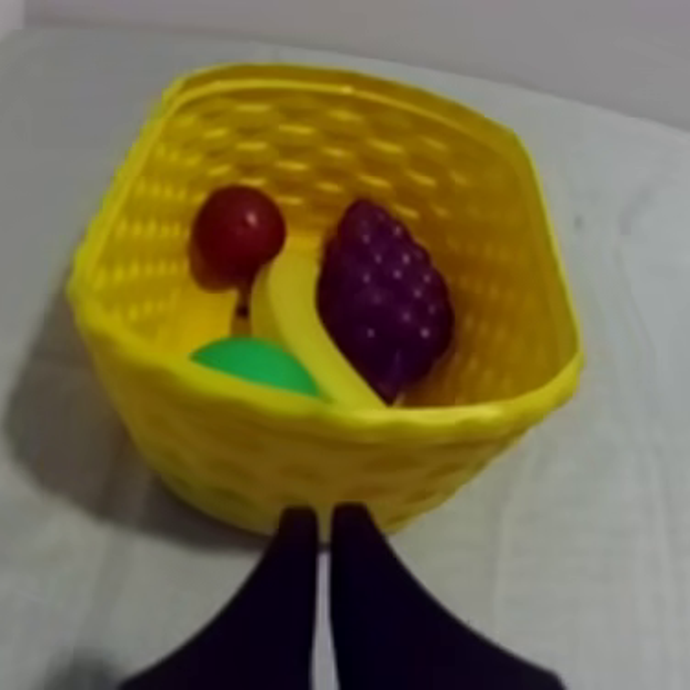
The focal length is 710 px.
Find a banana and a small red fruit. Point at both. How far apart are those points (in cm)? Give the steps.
Banana: pixel (285, 320), depth ~ 33.6 cm
Small red fruit: pixel (237, 226), depth ~ 37.8 cm
Difference in the image plane ~ 5.9 cm
Depth difference = 37.8 - 33.6 = 4.2 cm
Straight-line distance = sqrt(difference in the image plane**2 + depth difference**2) = sqrt(5.9**2 + 4.2**2) = 7.2 cm
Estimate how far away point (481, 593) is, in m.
0.288
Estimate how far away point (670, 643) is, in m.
0.271
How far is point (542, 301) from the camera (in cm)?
28.6
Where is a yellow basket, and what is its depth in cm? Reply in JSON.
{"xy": [323, 134], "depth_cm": 39.7}
